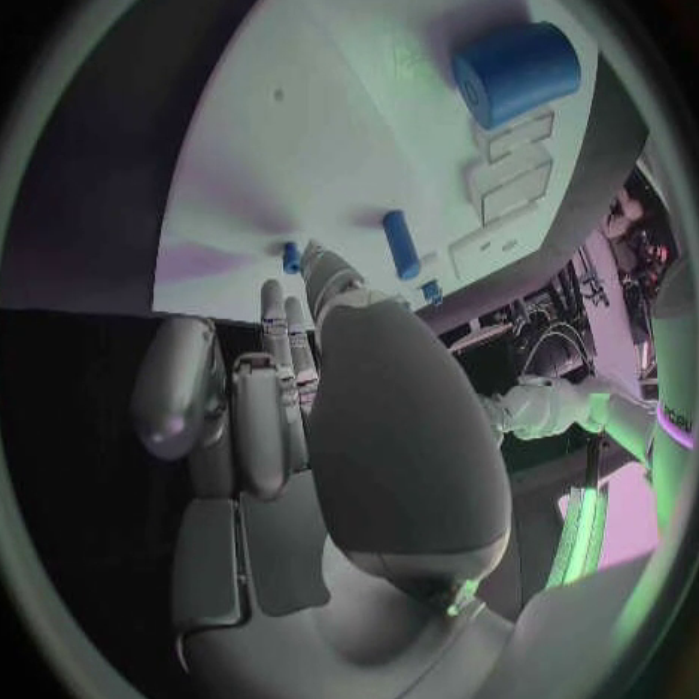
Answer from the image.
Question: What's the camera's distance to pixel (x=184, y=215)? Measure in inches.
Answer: 3.2 in.

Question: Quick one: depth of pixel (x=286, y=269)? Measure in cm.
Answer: 12.5 cm.

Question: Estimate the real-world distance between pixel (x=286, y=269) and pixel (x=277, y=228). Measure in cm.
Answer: 2.3 cm.

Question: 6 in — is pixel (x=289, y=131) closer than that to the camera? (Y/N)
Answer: Y.

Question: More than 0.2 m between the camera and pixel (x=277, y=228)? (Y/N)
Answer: N.

